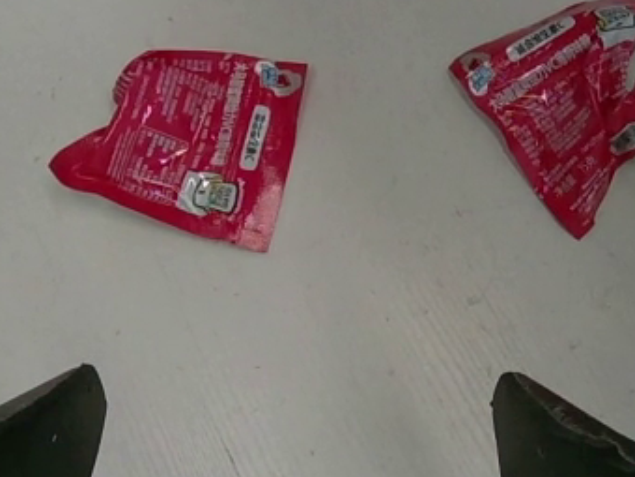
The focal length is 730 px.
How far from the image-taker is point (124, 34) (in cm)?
37.0

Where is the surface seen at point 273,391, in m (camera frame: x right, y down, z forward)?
(-0.020, 0.069, 0.324)

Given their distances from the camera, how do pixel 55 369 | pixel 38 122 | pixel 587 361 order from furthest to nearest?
pixel 38 122 > pixel 55 369 > pixel 587 361

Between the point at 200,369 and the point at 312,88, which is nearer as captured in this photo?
the point at 200,369

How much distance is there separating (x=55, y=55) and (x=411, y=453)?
0.846 feet

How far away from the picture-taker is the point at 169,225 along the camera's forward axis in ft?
1.135

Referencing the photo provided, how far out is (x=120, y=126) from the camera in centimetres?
33.7

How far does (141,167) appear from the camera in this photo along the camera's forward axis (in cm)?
34.1

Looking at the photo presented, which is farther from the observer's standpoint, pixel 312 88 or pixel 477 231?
pixel 312 88

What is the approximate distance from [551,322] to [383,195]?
94mm

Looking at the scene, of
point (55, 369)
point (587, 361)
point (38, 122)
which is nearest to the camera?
point (587, 361)

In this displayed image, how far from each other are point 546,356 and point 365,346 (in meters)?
0.079

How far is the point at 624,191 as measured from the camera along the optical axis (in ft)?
1.070

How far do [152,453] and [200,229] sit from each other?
10.4 centimetres

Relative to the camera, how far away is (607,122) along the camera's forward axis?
312mm

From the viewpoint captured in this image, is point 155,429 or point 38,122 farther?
point 38,122

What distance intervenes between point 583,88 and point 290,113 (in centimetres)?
13.1

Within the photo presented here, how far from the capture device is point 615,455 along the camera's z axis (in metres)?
0.096

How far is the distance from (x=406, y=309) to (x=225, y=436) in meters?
0.099

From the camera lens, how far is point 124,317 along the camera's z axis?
339mm

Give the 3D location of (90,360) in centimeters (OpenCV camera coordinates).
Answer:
(-10.5, 5.6, 33.6)

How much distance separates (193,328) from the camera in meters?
0.334

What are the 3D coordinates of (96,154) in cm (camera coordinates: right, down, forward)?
(-10.0, -3.7, 33.6)
